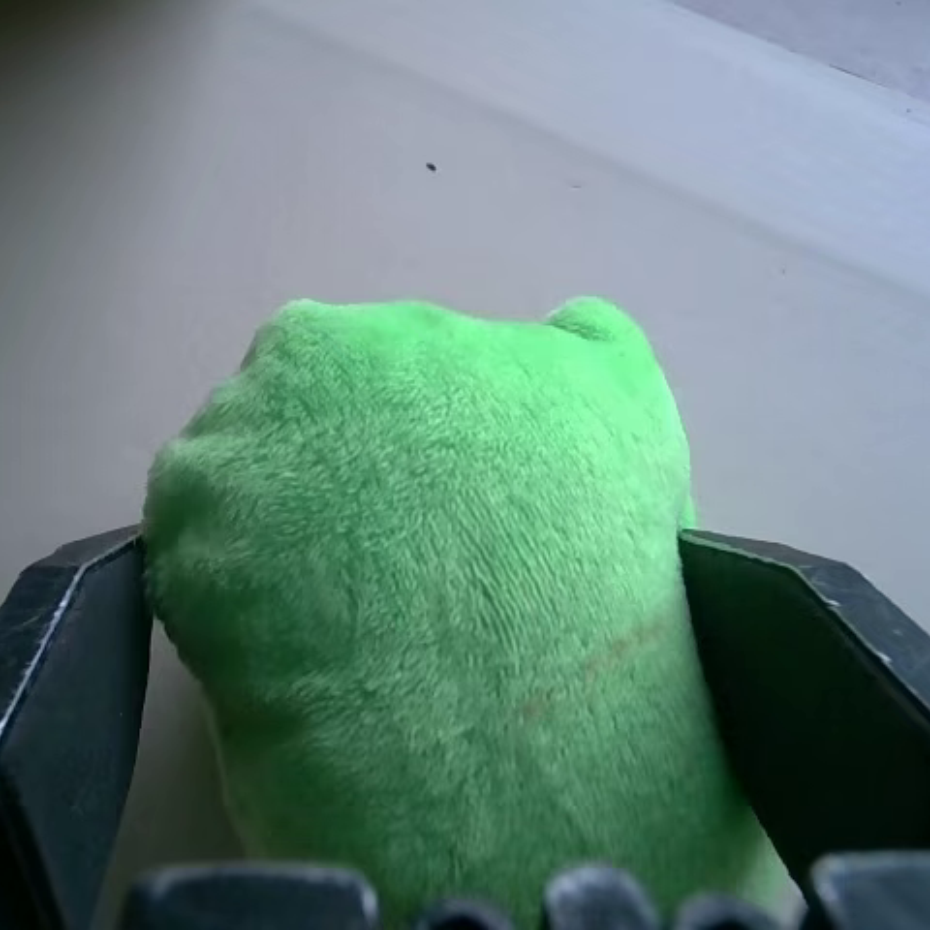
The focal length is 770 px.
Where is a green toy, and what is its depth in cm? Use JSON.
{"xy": [423, 603], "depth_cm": 7.6}
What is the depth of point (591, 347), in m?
0.098
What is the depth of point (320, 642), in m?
0.075
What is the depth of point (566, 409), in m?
0.088
